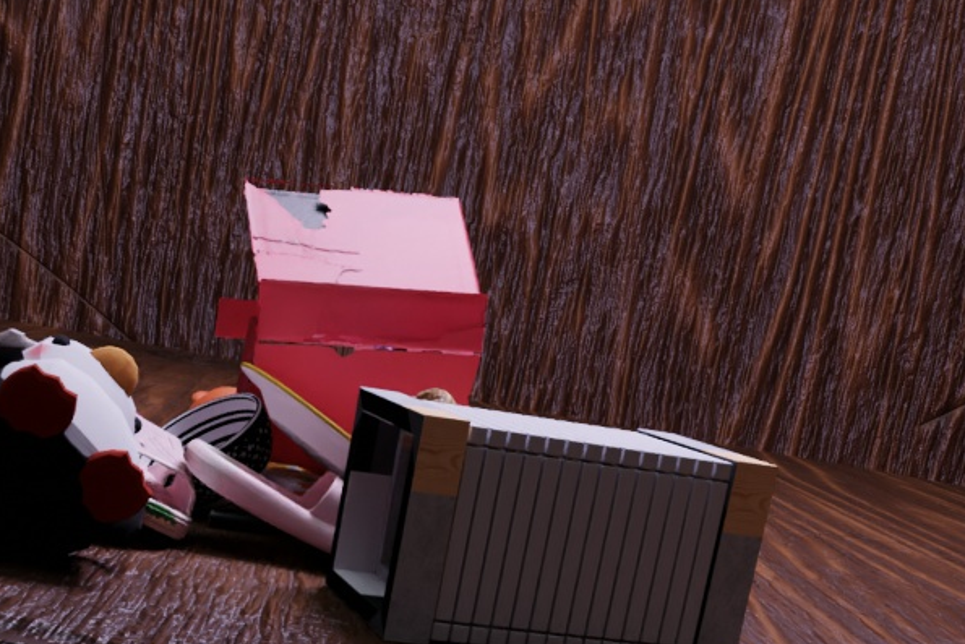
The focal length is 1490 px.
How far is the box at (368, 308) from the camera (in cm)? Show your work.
Edge pixels: (333, 188), (333, 469)
True size ≈ 25.4 cm
Size in the image = 469 - 188 = 281 px
Distance = focal length * true size / size in the image = 1490 * 25.4 / 281 = 134.7 cm
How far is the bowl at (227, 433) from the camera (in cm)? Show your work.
Edge pixels: (190, 408), (221, 505)
True size ≈ 8.7 cm
Size in the image = sqrt((221 - 190)^2 + (505 - 408)^2) = 102 px
Distance = focal length * true size / size in the image = 1490 * 8.7 / 102 = 127.1 cm
